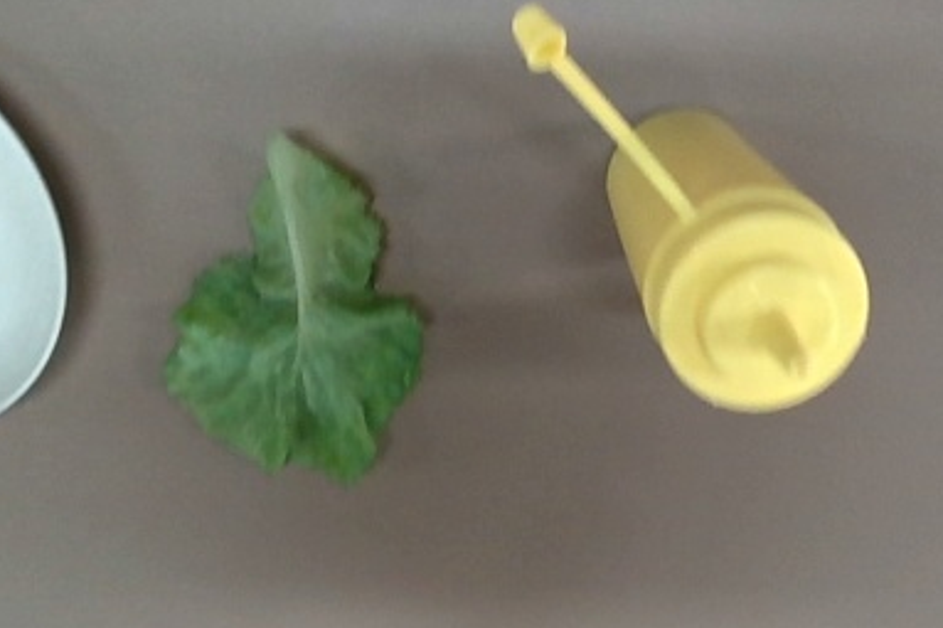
What gripper opening do I need for the leaf @ (294,363)? Tell me briefly. Answer: I'd say 10.8 centimeters.
Give an estimate of the distance between the yellow squeeze bottle @ (747,272) and the leaf @ (294,363). Tell me briefly. Answer: ~24.5 centimeters
Given the yellow squeeze bottle @ (747,272) and the leaf @ (294,363), return the one closer to the camera. Tell me briefly. Answer: The yellow squeeze bottle is in front.
